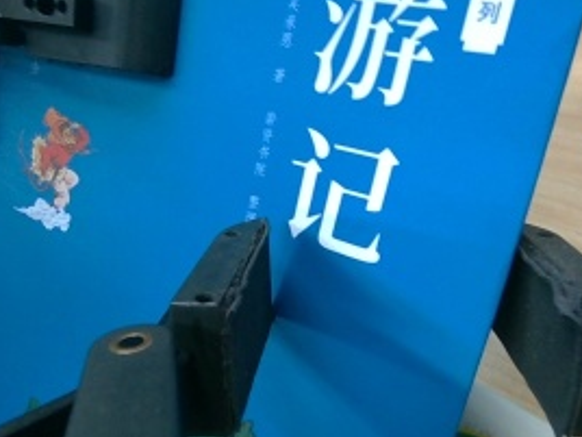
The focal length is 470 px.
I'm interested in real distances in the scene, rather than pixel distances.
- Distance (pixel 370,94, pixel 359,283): 40 millimetres
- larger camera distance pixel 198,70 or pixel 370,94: Pixel 198,70
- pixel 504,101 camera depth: 75 millimetres
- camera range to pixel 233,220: 108 millimetres
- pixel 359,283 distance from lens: 90 millimetres
